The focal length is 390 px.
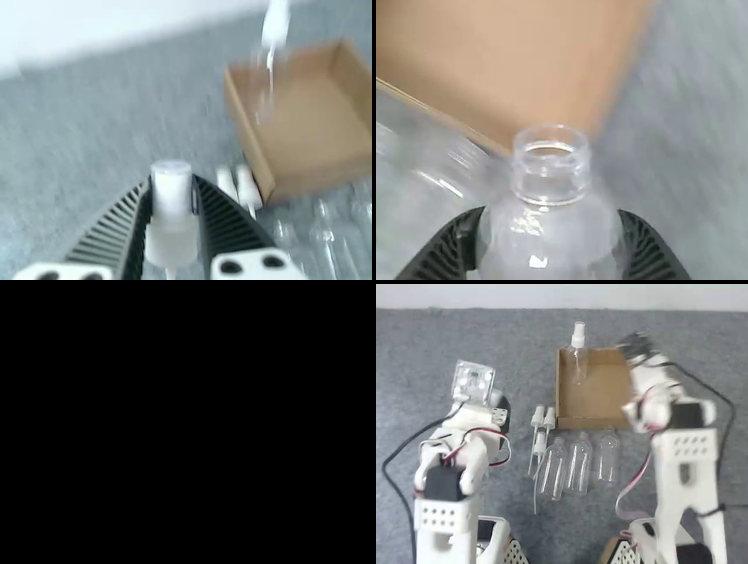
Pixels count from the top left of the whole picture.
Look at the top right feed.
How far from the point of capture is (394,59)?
0.25 m

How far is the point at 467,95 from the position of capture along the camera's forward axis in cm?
26.0

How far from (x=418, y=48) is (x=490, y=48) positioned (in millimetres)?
45

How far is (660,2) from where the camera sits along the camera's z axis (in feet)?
0.95

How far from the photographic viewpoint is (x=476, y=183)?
0.815ft

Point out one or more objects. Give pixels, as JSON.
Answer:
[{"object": "open bottle", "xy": [552, 166]}]

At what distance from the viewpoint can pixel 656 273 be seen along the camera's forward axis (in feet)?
0.33

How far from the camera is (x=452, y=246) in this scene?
10.9cm

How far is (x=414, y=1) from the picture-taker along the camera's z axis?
0.839 ft

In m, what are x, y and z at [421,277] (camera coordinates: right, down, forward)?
(-0.034, 0.033, 0.096)

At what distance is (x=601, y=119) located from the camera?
27.8 cm

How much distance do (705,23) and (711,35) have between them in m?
0.01

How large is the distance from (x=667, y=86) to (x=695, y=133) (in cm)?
3.9

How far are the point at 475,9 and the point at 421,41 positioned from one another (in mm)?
41

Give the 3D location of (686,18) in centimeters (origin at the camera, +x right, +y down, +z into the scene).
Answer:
(9.1, -8.8, 29.2)
